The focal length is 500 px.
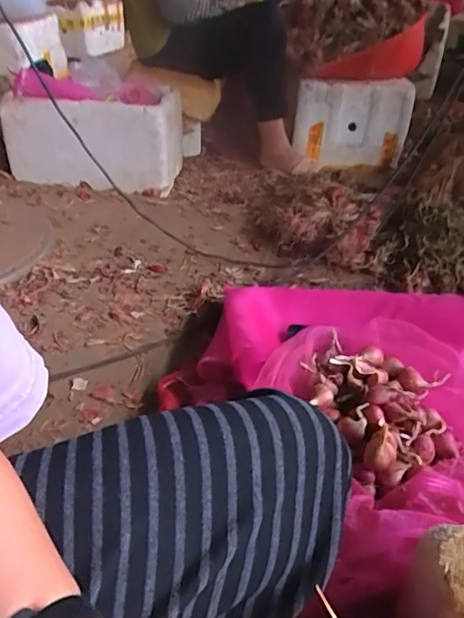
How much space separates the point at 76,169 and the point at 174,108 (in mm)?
372

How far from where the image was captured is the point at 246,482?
389 mm

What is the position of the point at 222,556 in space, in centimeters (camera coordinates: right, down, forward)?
(-0.7, 17.8, 35.8)

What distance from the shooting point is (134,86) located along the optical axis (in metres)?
1.566

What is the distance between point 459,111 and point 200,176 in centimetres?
111.3

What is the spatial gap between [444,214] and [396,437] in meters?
0.796

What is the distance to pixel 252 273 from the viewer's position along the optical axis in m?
1.183

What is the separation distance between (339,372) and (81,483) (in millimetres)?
393

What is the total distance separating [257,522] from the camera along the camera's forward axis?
37.5cm

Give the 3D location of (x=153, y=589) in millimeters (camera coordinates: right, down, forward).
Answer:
(-55, 195, 345)

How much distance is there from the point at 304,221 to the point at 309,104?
0.765m

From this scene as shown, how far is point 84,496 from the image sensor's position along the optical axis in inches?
14.36

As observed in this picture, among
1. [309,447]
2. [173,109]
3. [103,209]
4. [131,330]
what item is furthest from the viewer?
[173,109]

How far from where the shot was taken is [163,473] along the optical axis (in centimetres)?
38.4

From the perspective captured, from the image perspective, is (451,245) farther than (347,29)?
No

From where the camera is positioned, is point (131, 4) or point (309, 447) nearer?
point (309, 447)

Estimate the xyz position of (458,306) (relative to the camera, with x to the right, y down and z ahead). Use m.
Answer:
(0.419, -0.005, 0.924)

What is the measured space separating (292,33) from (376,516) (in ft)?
5.439

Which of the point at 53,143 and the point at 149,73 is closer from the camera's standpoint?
the point at 53,143

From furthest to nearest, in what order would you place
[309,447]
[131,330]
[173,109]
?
[173,109], [131,330], [309,447]

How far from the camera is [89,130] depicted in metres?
1.461

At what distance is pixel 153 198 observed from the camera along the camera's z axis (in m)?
1.495

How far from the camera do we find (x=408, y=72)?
5.852 feet
